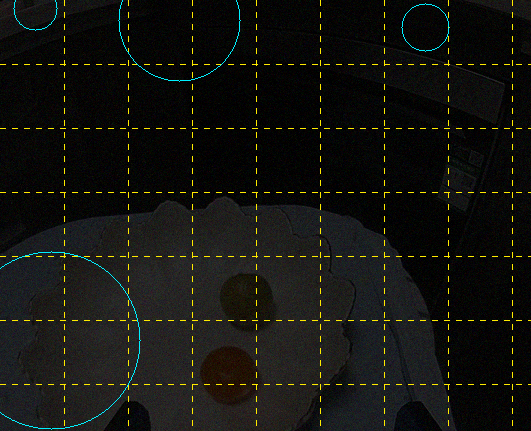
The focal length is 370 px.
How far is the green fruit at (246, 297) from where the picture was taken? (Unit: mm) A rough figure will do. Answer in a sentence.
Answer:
The green fruit at (246, 297) lies at roughly 308 mm from the camera.
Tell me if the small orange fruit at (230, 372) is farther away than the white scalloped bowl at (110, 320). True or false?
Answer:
False
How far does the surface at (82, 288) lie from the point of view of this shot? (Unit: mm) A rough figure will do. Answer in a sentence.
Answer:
The range from the camera to the surface at (82, 288) is 332 mm.
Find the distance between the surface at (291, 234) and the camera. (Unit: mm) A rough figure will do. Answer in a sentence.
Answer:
The estimated depth of the surface at (291, 234) from the camera is 356 mm.
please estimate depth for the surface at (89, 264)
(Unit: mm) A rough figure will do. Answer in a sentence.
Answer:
The estimated depth of the surface at (89, 264) from the camera is 346 mm.
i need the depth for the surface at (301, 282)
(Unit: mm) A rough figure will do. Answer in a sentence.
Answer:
The distance from the camera to the surface at (301, 282) is 334 mm.
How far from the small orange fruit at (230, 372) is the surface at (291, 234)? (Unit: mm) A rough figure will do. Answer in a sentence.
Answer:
A string stretched from the surface at (291, 234) to the small orange fruit at (230, 372) would measure 150 mm.
